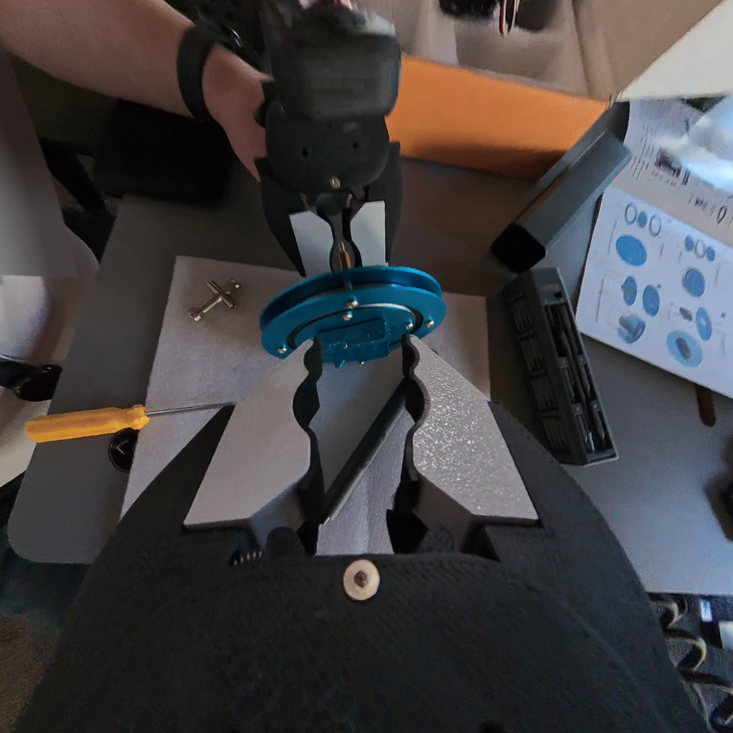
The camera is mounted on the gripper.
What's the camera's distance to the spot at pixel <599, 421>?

Roughly 0.251 m from the viewpoint.

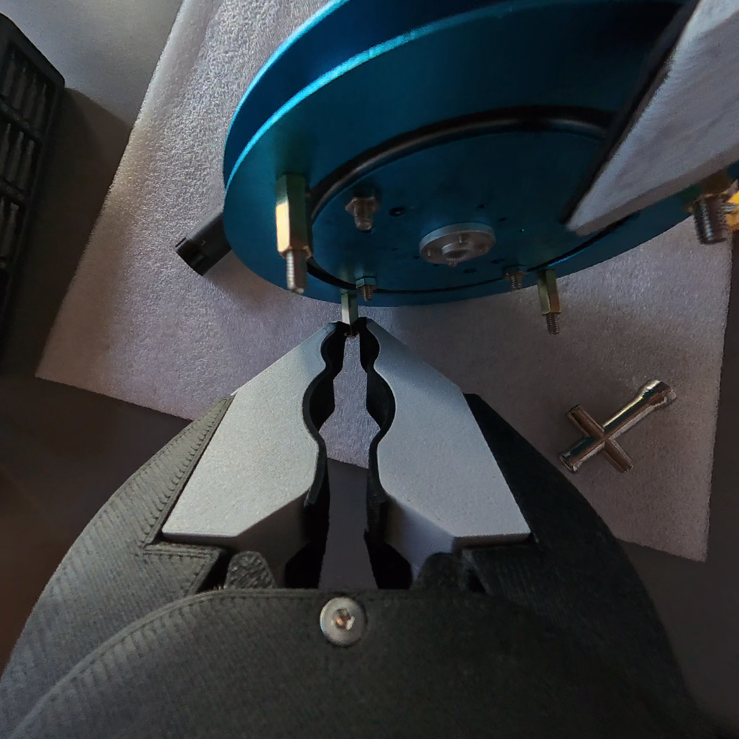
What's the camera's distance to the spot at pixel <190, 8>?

Roughly 0.199 m from the viewpoint.

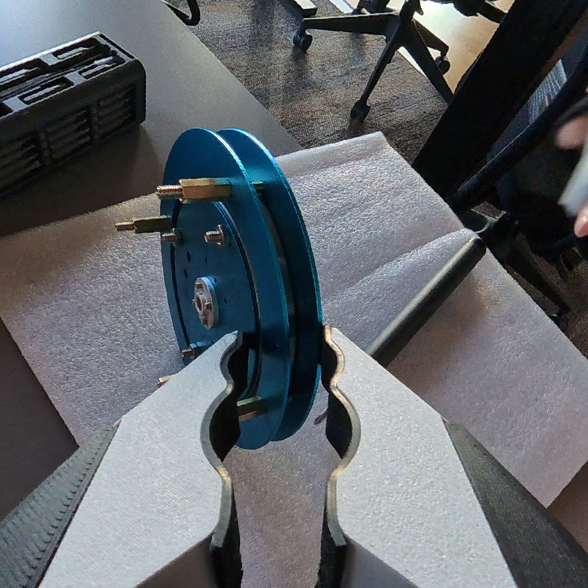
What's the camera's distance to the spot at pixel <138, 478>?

Roughly 0.077 m from the viewpoint.

